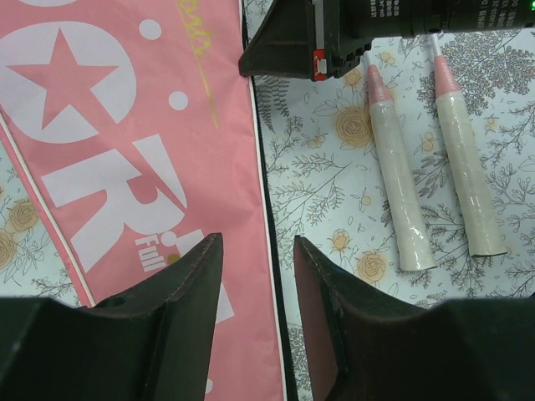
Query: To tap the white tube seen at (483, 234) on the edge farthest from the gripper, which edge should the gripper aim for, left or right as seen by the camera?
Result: right
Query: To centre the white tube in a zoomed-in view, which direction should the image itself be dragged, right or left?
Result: left
